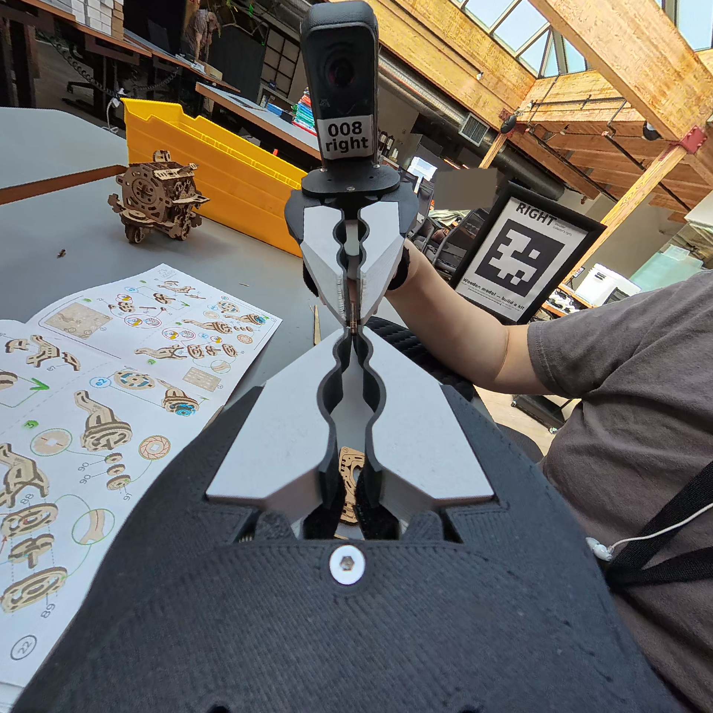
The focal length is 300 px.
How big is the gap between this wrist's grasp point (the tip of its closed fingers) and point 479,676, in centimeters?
12.8

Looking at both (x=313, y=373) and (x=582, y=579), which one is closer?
(x=582, y=579)

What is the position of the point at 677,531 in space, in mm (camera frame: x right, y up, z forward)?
(257, -140, 239)

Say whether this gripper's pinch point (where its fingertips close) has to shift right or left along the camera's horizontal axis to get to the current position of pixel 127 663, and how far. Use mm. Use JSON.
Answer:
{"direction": "left", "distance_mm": 30}

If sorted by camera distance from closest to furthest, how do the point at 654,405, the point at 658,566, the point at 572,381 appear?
1. the point at 658,566
2. the point at 654,405
3. the point at 572,381

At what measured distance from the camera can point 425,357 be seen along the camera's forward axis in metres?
0.418

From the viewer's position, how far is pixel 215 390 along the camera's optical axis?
232 millimetres

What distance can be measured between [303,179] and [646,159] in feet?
23.881

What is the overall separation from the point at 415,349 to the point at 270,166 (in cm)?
48.7

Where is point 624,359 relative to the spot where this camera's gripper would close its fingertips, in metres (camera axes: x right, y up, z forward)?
(0.293, -0.017, 0.174)

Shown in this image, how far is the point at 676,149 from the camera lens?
3.830 meters

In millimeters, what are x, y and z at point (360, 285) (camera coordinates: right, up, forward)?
(2, 36, 152)

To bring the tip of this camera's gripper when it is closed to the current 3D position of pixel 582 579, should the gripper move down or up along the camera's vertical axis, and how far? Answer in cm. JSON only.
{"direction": "down", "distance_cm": 5.3}

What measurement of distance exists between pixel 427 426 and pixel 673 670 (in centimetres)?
34.1

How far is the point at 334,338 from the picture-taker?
12.1cm

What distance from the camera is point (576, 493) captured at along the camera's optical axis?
0.315 meters

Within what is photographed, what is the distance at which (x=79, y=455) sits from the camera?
15.3 centimetres

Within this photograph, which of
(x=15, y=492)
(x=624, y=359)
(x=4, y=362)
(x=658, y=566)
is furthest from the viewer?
(x=624, y=359)

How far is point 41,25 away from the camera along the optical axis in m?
1.734

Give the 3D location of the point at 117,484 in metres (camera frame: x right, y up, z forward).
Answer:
(-0.121, -0.065, 0.152)

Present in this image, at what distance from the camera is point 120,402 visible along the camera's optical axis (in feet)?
0.587

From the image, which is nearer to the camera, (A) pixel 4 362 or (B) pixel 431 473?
(B) pixel 431 473

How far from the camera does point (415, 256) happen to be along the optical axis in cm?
31.1

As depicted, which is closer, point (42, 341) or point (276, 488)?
point (276, 488)

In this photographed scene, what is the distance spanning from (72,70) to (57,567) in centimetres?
595.3

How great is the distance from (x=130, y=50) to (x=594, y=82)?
633.1cm

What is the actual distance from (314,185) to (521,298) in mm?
778
